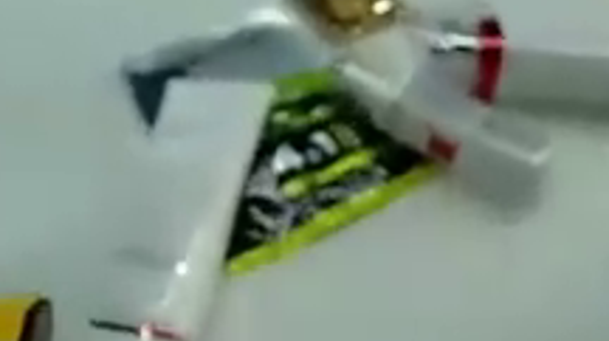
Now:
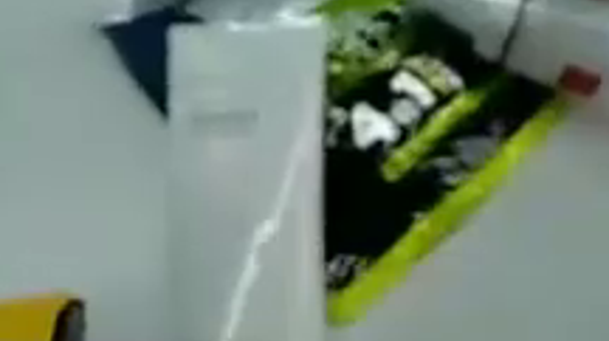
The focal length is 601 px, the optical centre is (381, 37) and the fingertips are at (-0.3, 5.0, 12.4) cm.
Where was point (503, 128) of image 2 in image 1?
[383, 177]
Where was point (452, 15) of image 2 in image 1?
[358, 95]
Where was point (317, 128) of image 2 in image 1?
[249, 160]
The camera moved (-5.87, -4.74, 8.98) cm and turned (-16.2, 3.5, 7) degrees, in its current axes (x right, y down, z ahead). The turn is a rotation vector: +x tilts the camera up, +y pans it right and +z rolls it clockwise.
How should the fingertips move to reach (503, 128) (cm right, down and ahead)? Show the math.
Match in image 1: (383, 177)
Lens distortion: small
Without the rotation = (383, 177) rotated by (16.2, -3.5, -7) degrees = (353, 6)
Disparity in x = 353 - 503 = -150 px
Pixels from centre = 353 - 381 = -28 px
Depth = (focal length * move right - pixels from centre * move ahead) / disparity = (601 * (-5.87) - (-28) * 8.98) / (-150) = (-3527.87 - (-251.44)) / (-150) = -3276.43 / (-150) = 21.8 cm
Right of the camera: about 4.6 cm
Down from the camera: about 3.4 cm
From the fingertips = (right, down, depth) - fingertips = (4.6, 3.4, 21.8) - (-0.3, 5.0, 12.4) = (4.9, -1.6, 9.4) cm
Would closing now pinch that exact spot? no
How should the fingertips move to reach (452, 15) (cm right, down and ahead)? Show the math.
Match in image 1: (358, 95)
Lens distortion: small
Without the rotation = (358, 95) rotated by (16.2, -3.5, -7) degrees = (317, -71)
Disparity in x = 317 - 452 = -135 px
Pixels from centre = 317 - 381 = -64 px
Depth = (focal length * move right - pixels from centre * move ahead) / disparity = (601 * (-5.87) - (-64) * 8.98) / (-135) = (-3527.87 - (-574.72)) / (-135) = -2953.15 / (-135) = 21.9 cm
Right of the camera = (x - centre x) * depth / focal length = (452 - 381) * 21.9 / 601 = 2.6 cm
Down from the camera = (y - centre y) * depth / focal length = (15 - 37) * 21.9 / 601 = -0.8 cm
From the fingertips = (right, down, depth) - fingertips = (2.6, -0.8, 21.9) - (-0.3, 5.0, 12.4) = (2.9, -5.8, 9.5) cm
Would closing now pinch that exact spot? no
